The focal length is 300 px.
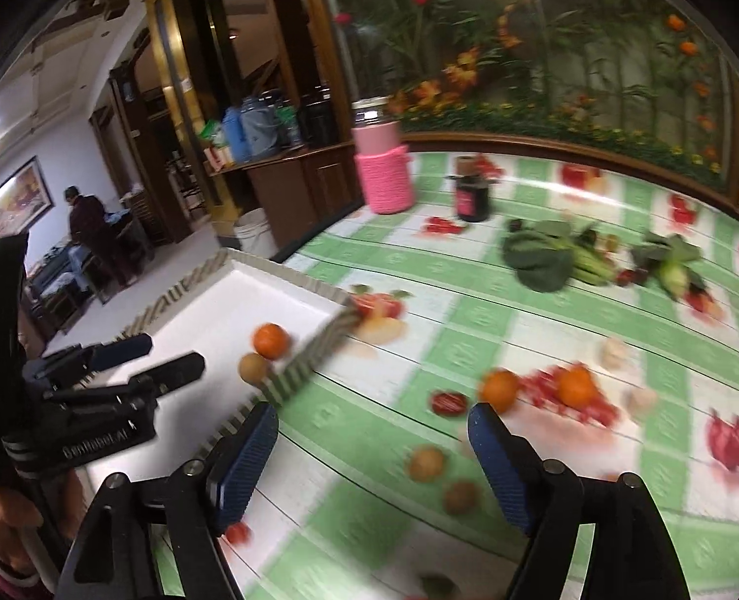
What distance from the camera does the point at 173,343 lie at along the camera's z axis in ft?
0.989

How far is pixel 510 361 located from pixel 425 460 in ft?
0.368

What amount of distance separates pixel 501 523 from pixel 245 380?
0.723 feet

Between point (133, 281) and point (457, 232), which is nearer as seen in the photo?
point (457, 232)

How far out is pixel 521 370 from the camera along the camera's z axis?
213mm

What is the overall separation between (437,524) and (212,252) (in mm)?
2904

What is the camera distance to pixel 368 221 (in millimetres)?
468

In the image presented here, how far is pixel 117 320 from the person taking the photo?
6.778 ft

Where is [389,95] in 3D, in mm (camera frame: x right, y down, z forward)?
(90, -944, 1164)

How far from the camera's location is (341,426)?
0.681 feet

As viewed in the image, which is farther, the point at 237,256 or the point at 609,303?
the point at 237,256

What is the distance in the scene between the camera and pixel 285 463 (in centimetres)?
18.8

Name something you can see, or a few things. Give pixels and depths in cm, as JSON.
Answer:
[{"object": "green checked tablecloth", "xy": [536, 320], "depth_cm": 24.7}]

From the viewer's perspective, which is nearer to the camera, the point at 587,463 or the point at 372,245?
the point at 587,463

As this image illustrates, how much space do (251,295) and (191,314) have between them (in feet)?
0.287

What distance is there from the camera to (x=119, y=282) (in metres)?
2.622

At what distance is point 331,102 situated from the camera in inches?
47.84

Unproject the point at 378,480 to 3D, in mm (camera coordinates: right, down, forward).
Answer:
(6, 115, 170)
